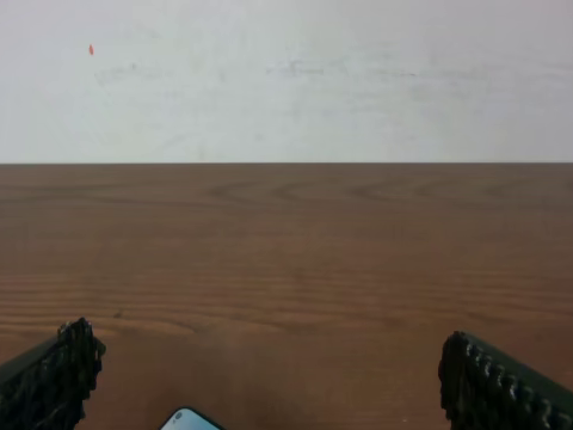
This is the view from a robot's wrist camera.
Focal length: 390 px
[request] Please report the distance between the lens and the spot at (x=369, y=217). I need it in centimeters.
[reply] roughly 49.0 centimeters
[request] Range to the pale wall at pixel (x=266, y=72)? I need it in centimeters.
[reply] roughly 55.9 centimeters
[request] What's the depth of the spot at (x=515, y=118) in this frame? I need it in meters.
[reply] roughly 0.641 meters
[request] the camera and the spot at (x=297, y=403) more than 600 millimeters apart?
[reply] no
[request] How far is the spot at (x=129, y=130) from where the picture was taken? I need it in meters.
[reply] roughly 0.576 meters
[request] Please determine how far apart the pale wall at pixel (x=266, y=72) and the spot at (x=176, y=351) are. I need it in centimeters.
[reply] roughly 41.2 centimeters
